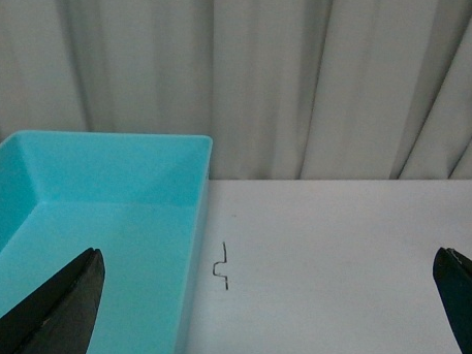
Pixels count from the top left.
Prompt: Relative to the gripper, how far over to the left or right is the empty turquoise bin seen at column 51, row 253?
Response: 8.1 in left

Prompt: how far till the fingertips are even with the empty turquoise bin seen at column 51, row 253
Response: 10.7 in

